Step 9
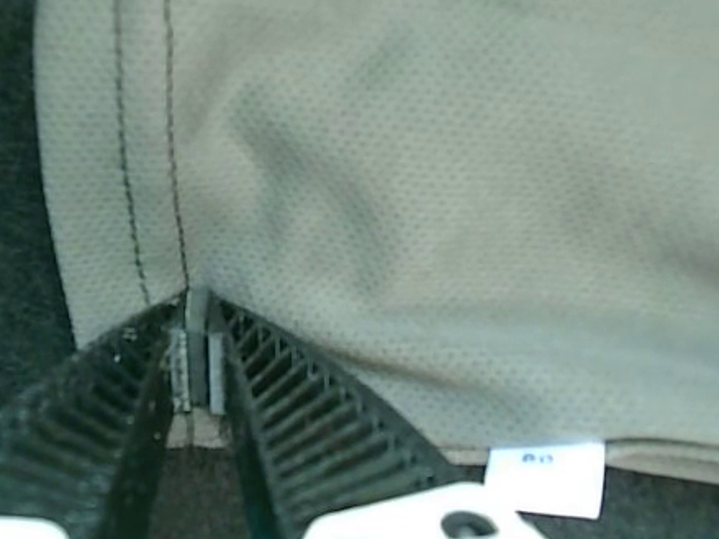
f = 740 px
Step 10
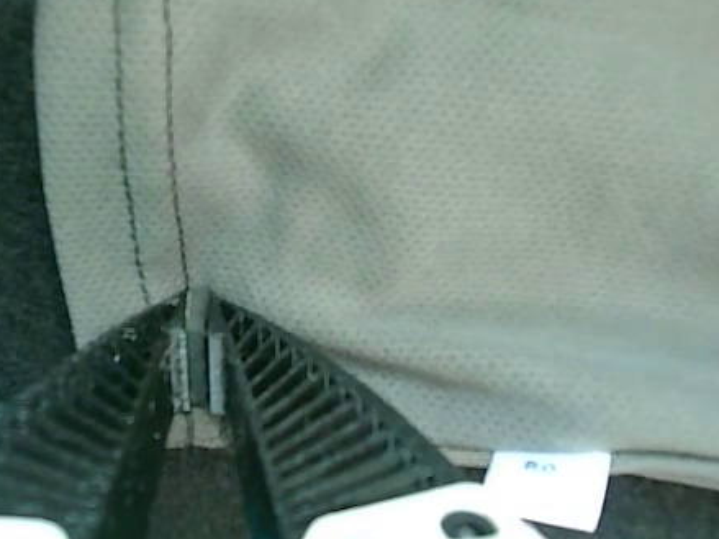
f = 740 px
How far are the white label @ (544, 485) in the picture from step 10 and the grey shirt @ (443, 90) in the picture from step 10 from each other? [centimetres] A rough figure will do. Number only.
8

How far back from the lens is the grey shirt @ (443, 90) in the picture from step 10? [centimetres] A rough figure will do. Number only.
14

